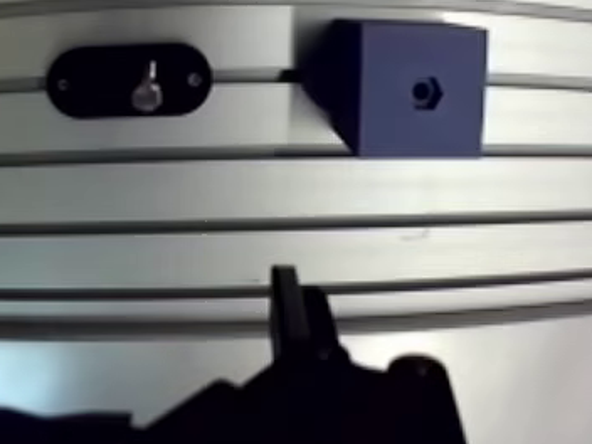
1. In the real world, how long is the black oval holder (mm)? Answer in JSON.
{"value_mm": 105}
2. What is the direct line distance between the dark blue block seen at (392, 74) and the black oval holder seen at (95, 76) (mm)? Answer in JSON.
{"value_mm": 180}
3. width check, the black oval holder vs 22 millimetres: is it wider
Answer in JSON.
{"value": true}
4. Which one is closer up, the black oval holder or the dark blue block? Answer in JSON.
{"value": "dark blue block"}
